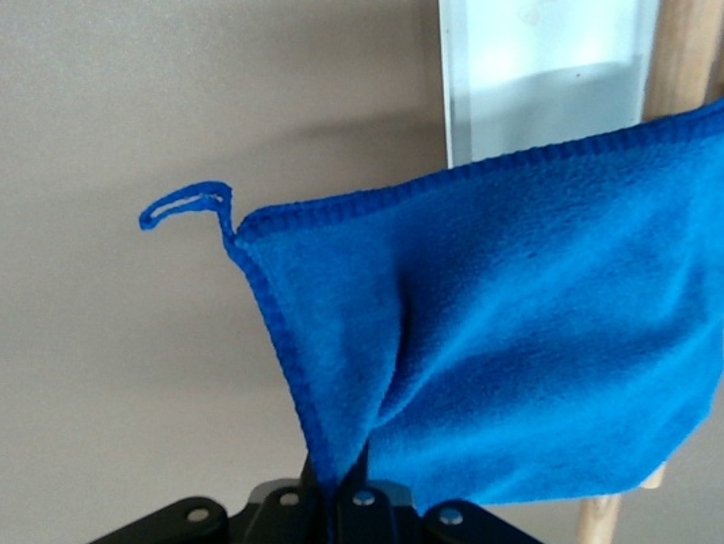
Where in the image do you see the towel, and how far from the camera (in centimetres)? (532, 343), 15.7 cm
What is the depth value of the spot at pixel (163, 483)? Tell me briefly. It's 36.0 cm away.
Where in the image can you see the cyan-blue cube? The camera can't see the cyan-blue cube from here.
